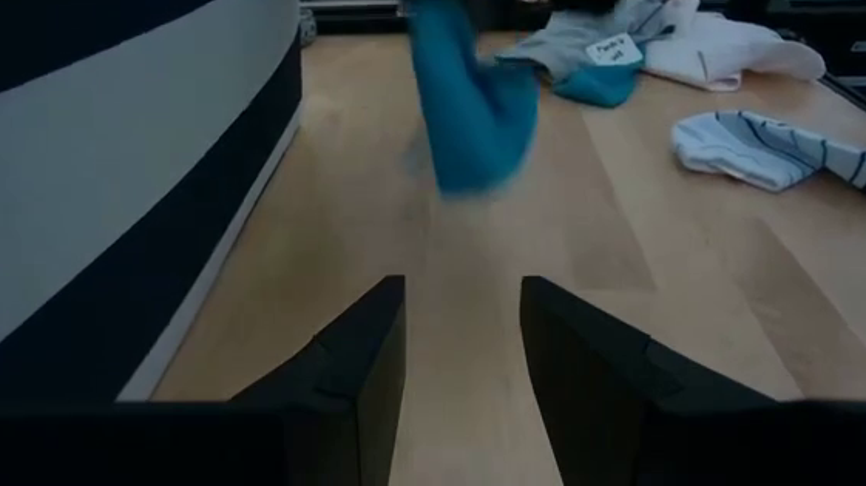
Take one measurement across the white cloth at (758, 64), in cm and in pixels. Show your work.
Real size ≈ 14.7 cm
Endpoints: (662, 38), (812, 79)
Size in pixels = sqrt((812 - 662)^2 + (79 - 38)^2) = 156 px
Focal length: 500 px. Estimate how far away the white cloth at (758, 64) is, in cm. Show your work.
Depth = focal length * real size / size in pixels = 500 * 14.7 / 156 = 47.1 cm
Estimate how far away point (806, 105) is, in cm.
44.4
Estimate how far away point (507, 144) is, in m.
0.193
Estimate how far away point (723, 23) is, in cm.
51.7
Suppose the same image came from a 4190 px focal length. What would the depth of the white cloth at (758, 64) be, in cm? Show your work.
Depth = focal length * real size / size in pixels = 4190 * 14.7 / 156 = 394.8 cm
